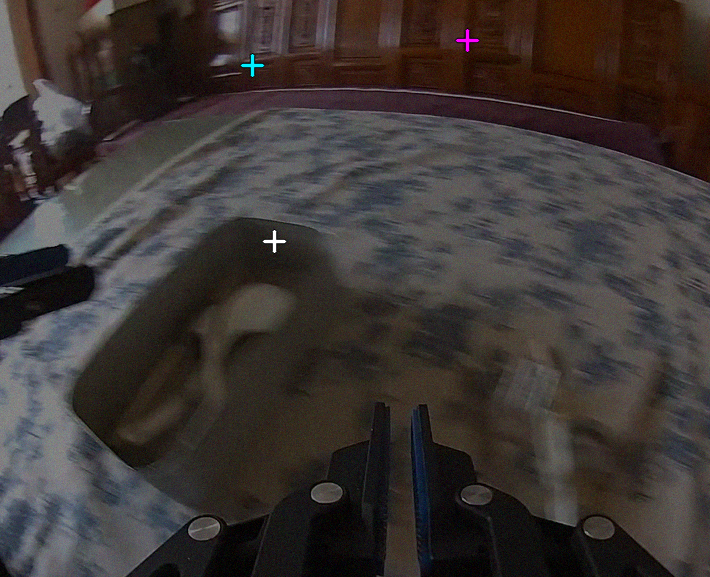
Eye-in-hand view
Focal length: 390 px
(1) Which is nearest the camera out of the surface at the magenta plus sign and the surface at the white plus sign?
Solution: The surface at the white plus sign.
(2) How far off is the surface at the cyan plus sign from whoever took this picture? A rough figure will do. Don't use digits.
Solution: One thousand four hundred eighty-six millimetres.
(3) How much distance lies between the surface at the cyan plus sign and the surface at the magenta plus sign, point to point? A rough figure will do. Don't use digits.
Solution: Nine hundred thirty-three millimetres.
